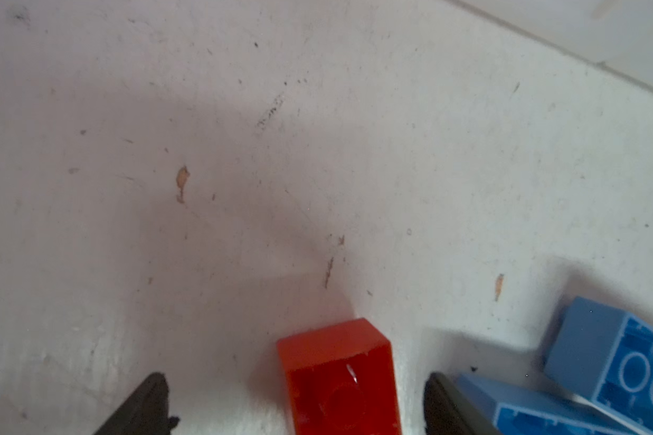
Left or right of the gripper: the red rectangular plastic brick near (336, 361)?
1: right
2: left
1

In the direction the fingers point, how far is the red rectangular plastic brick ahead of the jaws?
0.4 inches

